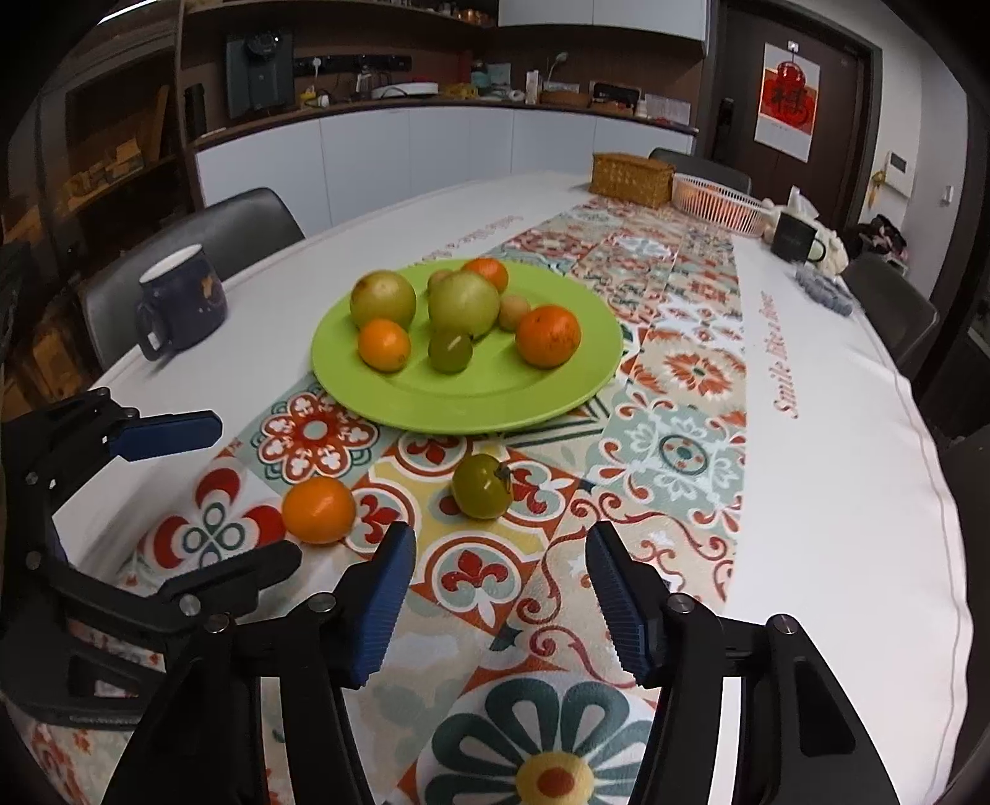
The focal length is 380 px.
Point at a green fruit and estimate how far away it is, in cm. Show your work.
Position in the image: (482, 482)
Endpoints: (482, 453), (482, 519)
Size in pixels = 519 - 453 = 66 px
True size ≈ 3.0 cm
Distance from the camera = focal length · true size / size in pixels = 380 · 3.0 / 66 = 17.3 cm
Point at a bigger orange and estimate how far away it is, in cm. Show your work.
Position in the image: (548, 334)
Endpoints: (519, 351), (577, 321)
Size in pixels = √((577 - 519)² + (351 - 321)²) = 65 px
True size ≈ 4.1 cm
Distance from the camera = focal length · true size / size in pixels = 380 · 4.1 / 65 = 24.0 cm
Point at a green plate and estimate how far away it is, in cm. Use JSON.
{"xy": [500, 392], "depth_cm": 22.8}
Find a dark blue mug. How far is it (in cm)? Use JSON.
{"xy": [184, 303], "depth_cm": 25.1}
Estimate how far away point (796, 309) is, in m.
0.384
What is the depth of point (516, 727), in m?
0.111
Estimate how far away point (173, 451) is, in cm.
12.7
